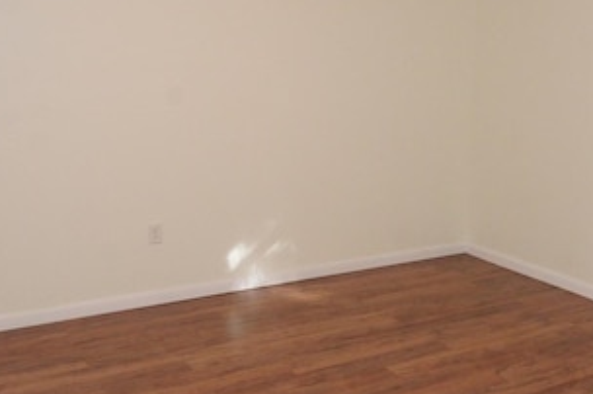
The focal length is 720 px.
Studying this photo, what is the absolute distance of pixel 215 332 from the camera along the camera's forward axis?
387 cm

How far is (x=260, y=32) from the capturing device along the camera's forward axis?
4262 mm

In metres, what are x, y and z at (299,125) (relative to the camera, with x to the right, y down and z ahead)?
(0.02, -0.45, 4.50)

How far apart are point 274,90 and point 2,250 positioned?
69.0 inches

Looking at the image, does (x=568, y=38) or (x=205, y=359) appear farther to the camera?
(x=568, y=38)

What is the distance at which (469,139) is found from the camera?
5.14 metres

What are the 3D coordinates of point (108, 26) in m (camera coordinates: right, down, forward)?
(-1.02, -0.93, 3.86)

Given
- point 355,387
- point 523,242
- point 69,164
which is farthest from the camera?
point 523,242

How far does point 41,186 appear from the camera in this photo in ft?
12.7

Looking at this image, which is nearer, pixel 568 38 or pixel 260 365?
pixel 260 365

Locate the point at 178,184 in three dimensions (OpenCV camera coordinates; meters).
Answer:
(-0.68, -0.08, 4.20)

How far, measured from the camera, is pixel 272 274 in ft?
15.0

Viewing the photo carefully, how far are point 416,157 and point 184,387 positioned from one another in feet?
7.92

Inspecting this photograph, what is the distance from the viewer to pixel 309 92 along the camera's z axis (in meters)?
4.49

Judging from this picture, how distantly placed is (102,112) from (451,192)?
8.30 ft

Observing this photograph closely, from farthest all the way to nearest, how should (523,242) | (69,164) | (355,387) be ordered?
1. (523,242)
2. (69,164)
3. (355,387)

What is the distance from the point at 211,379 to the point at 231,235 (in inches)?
48.0

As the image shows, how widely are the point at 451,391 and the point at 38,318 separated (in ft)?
7.22

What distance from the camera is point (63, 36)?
376 cm

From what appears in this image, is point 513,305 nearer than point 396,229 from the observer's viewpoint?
Yes

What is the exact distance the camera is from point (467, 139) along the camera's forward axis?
16.9ft

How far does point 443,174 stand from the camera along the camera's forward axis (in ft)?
16.7

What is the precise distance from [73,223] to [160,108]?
787 mm
